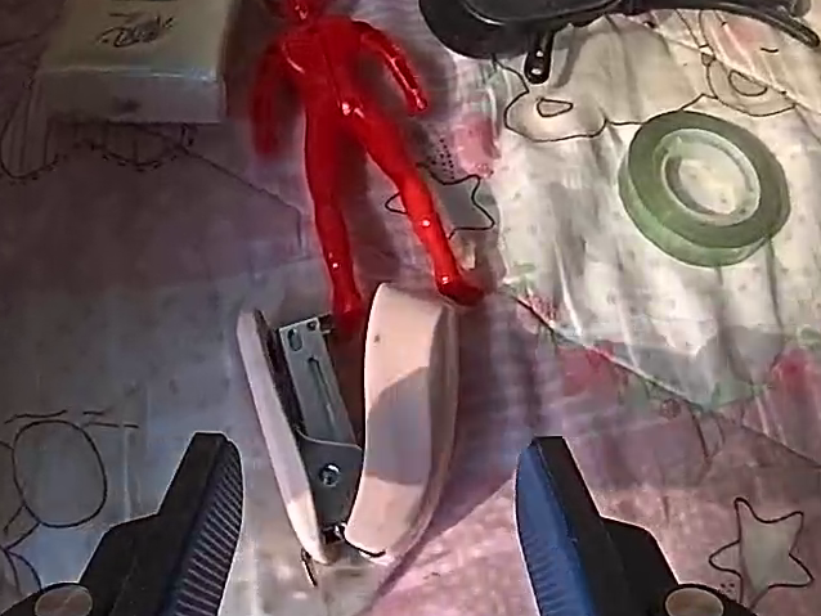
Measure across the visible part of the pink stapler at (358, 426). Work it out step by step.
True size: about 3.9 cm
Opposite edges: (266, 445), (454, 407)
Apparent size = sqrt((454 - 266)^2 + (445 - 407)^2) = 192 px
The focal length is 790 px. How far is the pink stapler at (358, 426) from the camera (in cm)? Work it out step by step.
Depth = focal length * true size / apparent size = 790 * 3.9 / 192 = 16.0 cm
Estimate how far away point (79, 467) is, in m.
0.17
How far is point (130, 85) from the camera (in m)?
0.21
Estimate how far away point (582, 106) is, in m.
0.23
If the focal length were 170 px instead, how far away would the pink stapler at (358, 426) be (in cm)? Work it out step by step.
Depth = focal length * true size / apparent size = 170 * 3.9 / 192 = 3.5 cm
